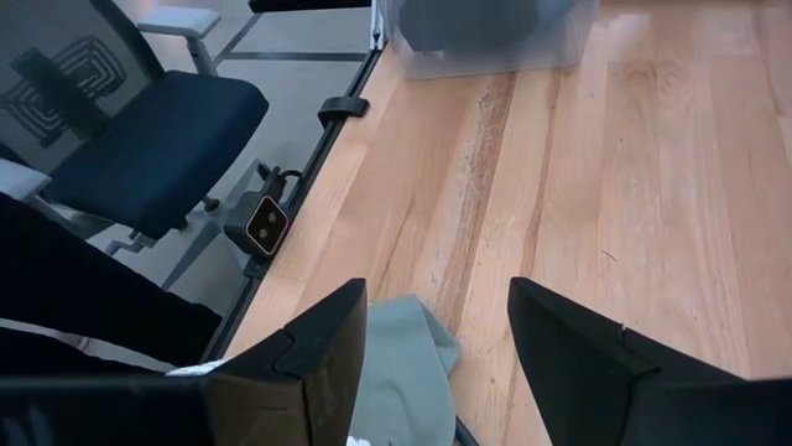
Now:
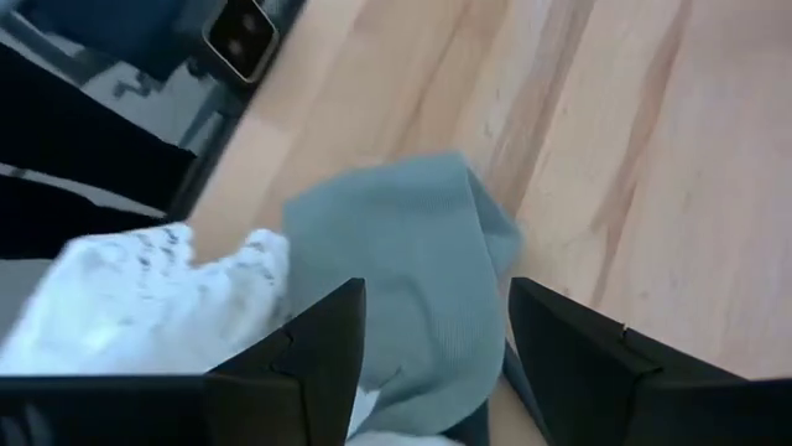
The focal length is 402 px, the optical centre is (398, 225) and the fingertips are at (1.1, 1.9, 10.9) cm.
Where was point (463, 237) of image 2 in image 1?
[423, 350]
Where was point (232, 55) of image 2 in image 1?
[260, 238]
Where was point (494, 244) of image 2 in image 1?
[443, 353]
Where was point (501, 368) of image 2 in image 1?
[454, 435]
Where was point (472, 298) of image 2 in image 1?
[432, 389]
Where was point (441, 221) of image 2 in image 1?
[408, 340]
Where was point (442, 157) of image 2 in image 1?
[405, 298]
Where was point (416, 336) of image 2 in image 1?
[399, 418]
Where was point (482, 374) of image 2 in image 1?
[443, 439]
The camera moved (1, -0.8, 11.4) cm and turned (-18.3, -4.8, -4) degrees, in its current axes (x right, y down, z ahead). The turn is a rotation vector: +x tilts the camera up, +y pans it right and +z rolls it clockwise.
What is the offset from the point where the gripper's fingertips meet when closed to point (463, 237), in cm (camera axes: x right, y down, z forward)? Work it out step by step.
Match in image 1: (423, 350)
Lens distortion: small, but the parallax is too slight for a reliable depth
Depth by eye: about 18.0 cm
Right of the camera = (x - centre x) * depth / focal length = (463 - 398) * 18.0 / 402 = 2.9 cm
Down from the camera = (y - centre y) * depth / focal length = (237 - 225) * 18.0 / 402 = 0.5 cm
From the fingertips = (right, down, depth) - fingertips = (2.9, 0.5, 18.0) - (1.1, 1.9, 10.9) = (1.8, -1.4, 7.1) cm
If I closed now, would that point be between the fingertips? no
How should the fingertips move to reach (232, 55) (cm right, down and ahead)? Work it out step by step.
Match in image 1: (260, 238)
Lens distortion: small
Without the rotation = (260, 238) rotated by (18.3, 4.8, 4) degrees = (296, 99)
Shift in x = 296 - 232 = 64 px
Pixels from centre = 296 - 398 = -102 px
Depth = (focal length * move right - pixels from centre * move ahead) / shift = (402 * 1 - (-102) * 11.4) / 64 = (402 - (-1162.8)) / 64 = 1564.8 / 64 = 24.4 cm
Right of the camera = (x - centre x) * depth / focal length = (232 - 398) * 24.4 / 402 = -10.1 cm
Down from the camera = (y - centre y) * depth / focal length = (55 - 225) * 24.4 / 402 = -10.3 cm
From the fingertips = (right, down, depth) - fingertips = (-10.1, -10.3, 24.4) - (1.1, 1.9, 10.9) = (-11.2, -12.2, 13.5) cm
If I closed now, would that point be between the fingertips? no
